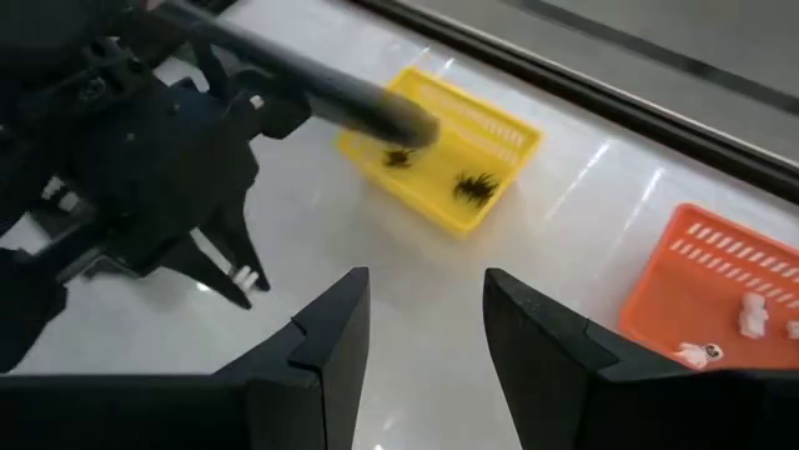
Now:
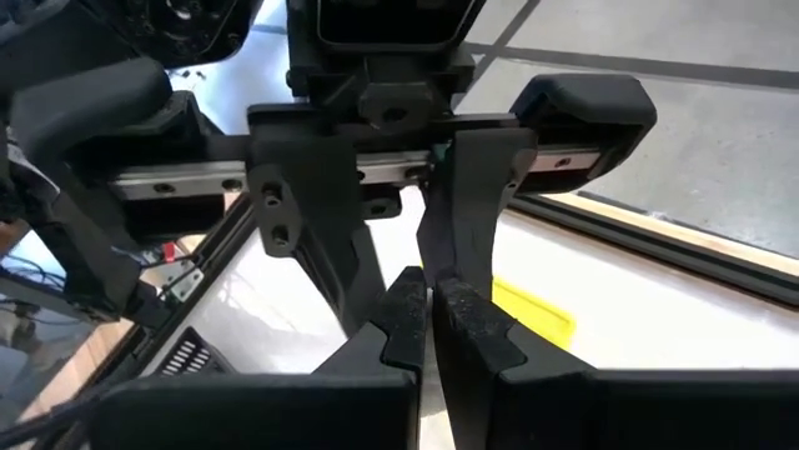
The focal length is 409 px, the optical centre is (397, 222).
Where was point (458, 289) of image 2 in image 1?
on the gripper
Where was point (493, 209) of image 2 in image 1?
moved
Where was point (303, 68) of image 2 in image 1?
moved
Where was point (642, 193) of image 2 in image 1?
hidden
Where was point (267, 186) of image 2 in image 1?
moved
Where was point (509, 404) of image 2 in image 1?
on the gripper
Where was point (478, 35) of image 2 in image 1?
out of view
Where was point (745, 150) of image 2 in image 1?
hidden
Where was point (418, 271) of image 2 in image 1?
on the gripper
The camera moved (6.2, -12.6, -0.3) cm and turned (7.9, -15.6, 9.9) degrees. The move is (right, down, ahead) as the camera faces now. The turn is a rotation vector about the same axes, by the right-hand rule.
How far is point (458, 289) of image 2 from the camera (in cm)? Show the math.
In image 1: it moves with the camera, so can't triangulate
Estimated depth ≈ 9.1 cm
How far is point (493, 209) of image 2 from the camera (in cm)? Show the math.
In image 1: it moved, so can't triangulate
Estimated depth ≈ 12.0 cm
